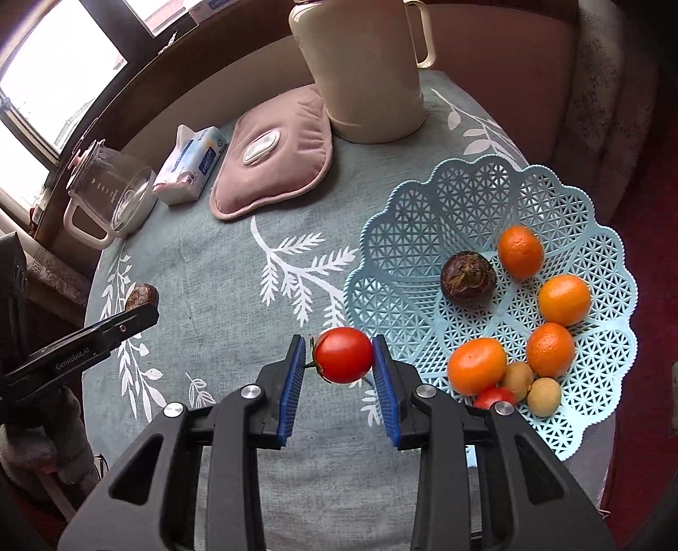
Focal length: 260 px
Prompt: Say the depth of point x=184, y=134. Use mm.
Response: About 336 mm.

Prompt: Less than 80 mm between the lens and the dark brown round fruit at x=467, y=279? (Y/N)
Response: N.

Prompt: Camera-to-point x=298, y=269 range? Use mm.
Response: About 238 mm.

Prompt: How far is the fruit basket at x=487, y=195 from where the picture was taken? Use mm.
Response: About 177 mm.

Prompt: How far does point x=310, y=65 lie from the point of view of this shot? Use mm.
Response: About 211 mm.

